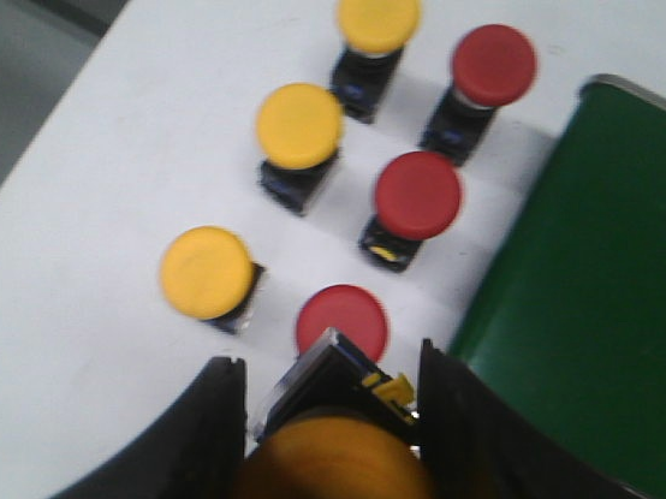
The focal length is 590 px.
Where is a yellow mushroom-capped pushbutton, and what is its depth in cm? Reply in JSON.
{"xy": [375, 27], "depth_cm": 26.3}
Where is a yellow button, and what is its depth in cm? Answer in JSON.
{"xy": [301, 117], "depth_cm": 25.5}
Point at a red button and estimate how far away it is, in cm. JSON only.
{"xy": [493, 60], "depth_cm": 26.0}
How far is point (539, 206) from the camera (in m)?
0.256
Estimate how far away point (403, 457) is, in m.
0.097
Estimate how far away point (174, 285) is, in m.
0.241
